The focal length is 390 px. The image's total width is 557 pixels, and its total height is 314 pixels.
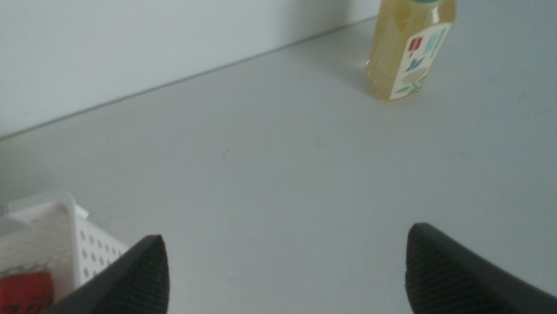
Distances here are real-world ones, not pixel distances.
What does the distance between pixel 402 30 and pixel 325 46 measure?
0.533 feet

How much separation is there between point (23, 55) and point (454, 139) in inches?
18.08

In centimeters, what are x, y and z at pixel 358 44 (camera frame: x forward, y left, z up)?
(50.9, -10.3, 14.5)

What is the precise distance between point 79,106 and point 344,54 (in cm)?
33.4

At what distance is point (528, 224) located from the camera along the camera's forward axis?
1.319 ft

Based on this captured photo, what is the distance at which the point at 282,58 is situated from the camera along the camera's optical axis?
511 mm

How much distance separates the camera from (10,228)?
318 mm

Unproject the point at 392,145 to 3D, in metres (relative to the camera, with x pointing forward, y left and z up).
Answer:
(0.450, -0.130, 0.013)

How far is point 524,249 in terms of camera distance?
0.393 metres

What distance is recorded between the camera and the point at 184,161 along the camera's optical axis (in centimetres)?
46.5

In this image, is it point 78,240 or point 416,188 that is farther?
point 416,188

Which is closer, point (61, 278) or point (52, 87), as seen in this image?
point (61, 278)

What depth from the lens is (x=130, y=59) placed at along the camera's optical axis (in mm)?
442

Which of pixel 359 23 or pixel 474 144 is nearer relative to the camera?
pixel 474 144

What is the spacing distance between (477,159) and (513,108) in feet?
0.260

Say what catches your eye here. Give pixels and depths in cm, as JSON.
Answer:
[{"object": "tea bottle", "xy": [409, 48], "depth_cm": 37.3}, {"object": "can", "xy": [25, 292], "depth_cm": 35.1}]

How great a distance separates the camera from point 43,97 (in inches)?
17.67

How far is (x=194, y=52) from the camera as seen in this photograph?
0.465m
